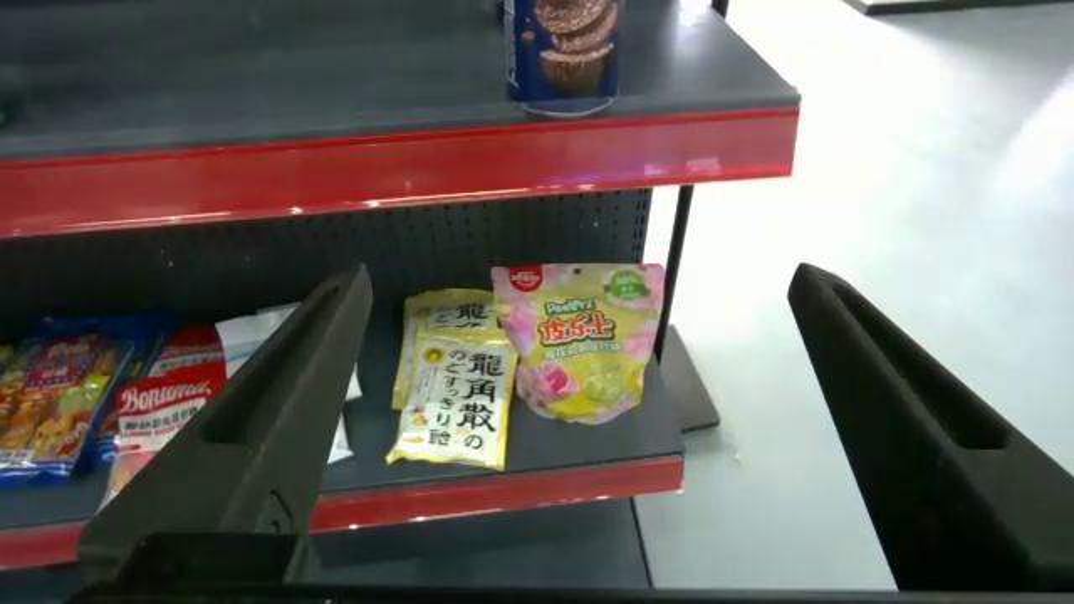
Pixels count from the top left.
Depth reading at the pink-green bag at x=579, y=336?
23.6 inches
Before I do anything, I need to know how wide the yellow bag at x=457, y=395 is.
4.8 inches
how far is it the yellow bag at x=457, y=395 to the pink-green bag at x=579, y=336
6.9 inches
